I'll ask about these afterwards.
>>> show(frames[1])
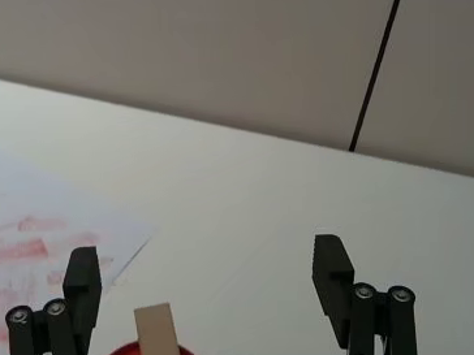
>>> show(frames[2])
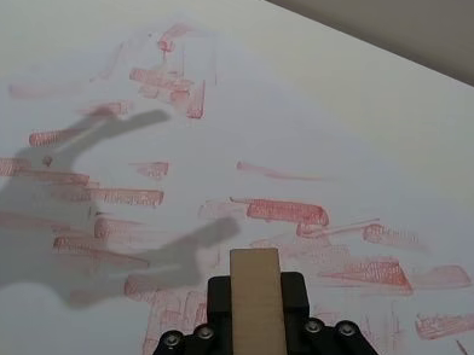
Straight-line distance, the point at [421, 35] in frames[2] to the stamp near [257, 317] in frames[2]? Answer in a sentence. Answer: I'd say 10.8in.
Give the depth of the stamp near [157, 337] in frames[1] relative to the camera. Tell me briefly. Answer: About 9.7in.
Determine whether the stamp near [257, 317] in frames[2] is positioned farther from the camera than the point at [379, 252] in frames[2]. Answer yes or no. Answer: No.
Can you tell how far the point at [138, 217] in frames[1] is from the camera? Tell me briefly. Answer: 14.6in or so.
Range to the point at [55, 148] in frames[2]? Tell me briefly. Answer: Close to 10.2in.
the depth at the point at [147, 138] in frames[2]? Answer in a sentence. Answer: I'd say 10.6in.
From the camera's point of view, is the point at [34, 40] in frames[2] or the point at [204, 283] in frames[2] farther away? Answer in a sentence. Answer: The point at [34, 40] in frames[2] sits farther back.
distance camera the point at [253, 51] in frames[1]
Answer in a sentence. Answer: It's roughly 16.3in from the lens.
